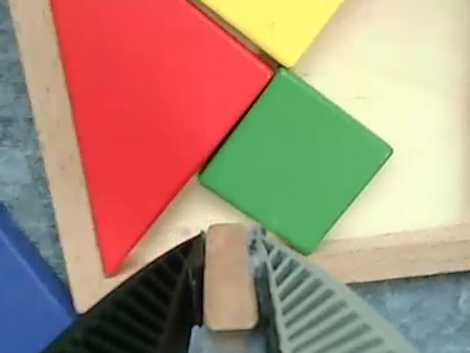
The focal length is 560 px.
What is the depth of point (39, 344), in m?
0.154
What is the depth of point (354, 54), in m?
0.141
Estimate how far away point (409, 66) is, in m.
0.142
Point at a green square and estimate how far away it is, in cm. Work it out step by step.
Pixel: (296, 158)
Edge pixels: (255, 218), (338, 107)
Span in pixels = sqrt((338 - 255)**2 + (218 - 107)**2) = 139 px
Actual span ~ 3.5 cm
Depth = focal length * actual span / span in pixels = 560 * 3.5 / 139 = 14.1 cm
